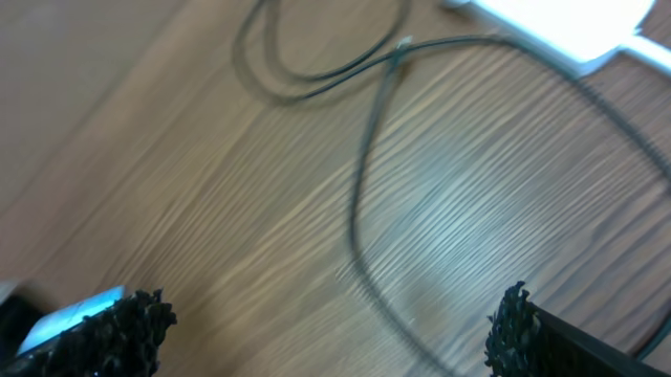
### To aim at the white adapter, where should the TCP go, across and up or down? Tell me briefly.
About 17.0 cm to the right and 7.3 cm up.

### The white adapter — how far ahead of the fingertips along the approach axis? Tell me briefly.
About 19.0 cm, forward only.

